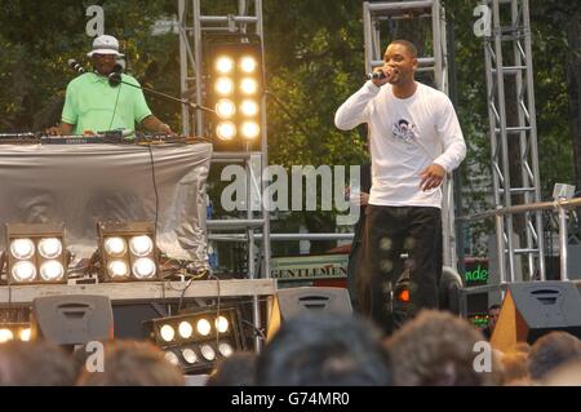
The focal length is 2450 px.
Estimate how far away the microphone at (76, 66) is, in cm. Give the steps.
Opposite edges: (68, 59), (83, 72)
True size parallel to the image plane: about 12.6 cm
Size in the image = sqrt((83 - 68)^2 + (72 - 59)^2) = 20 px
Depth = focal length * true size / size in the image = 2450 * 12.6 / 20 = 1543.5 cm
